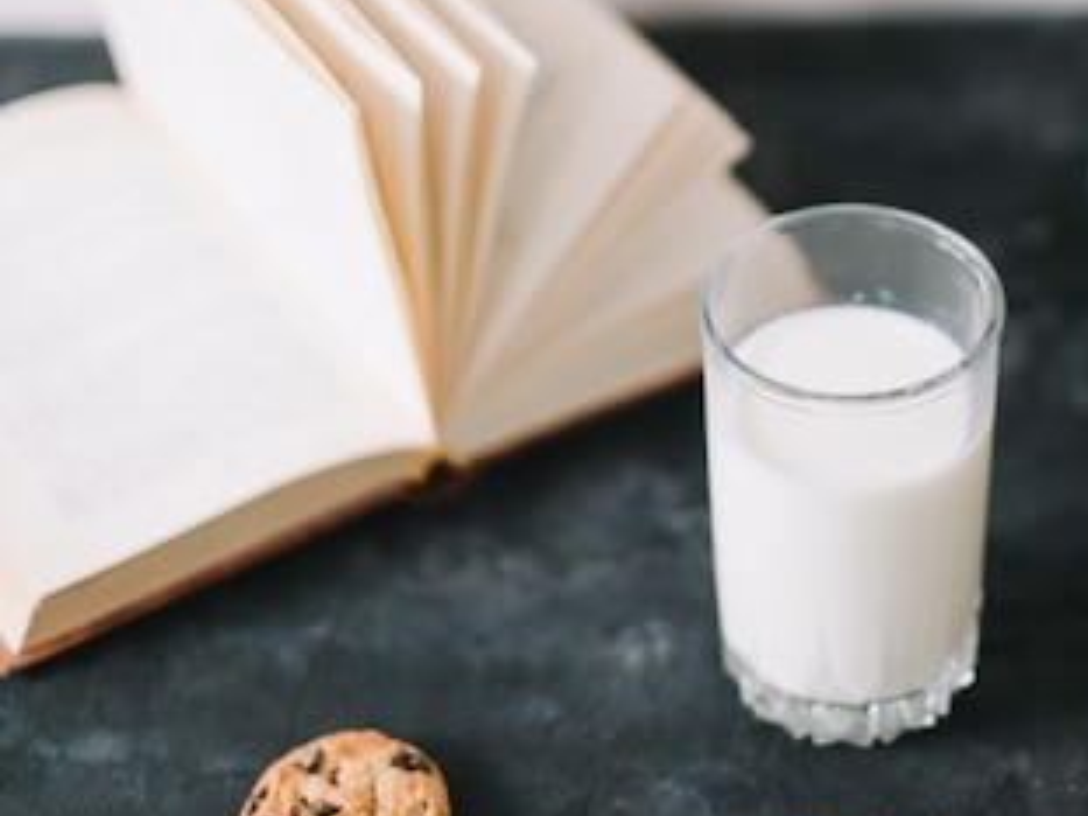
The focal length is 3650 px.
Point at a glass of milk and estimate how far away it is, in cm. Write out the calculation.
Location: (848, 464)
Opposite edges: (848, 737), (855, 204)
Size in pixels = √((855 - 848)² + (737 - 204)²) = 533 px
Physical size ≈ 12.8 cm
Distance = focal length × physical size / size in pixels = 3650 × 12.8 / 533 = 87.7 cm
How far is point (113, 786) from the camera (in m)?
0.885
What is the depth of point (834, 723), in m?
0.894
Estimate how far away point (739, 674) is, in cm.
90.7
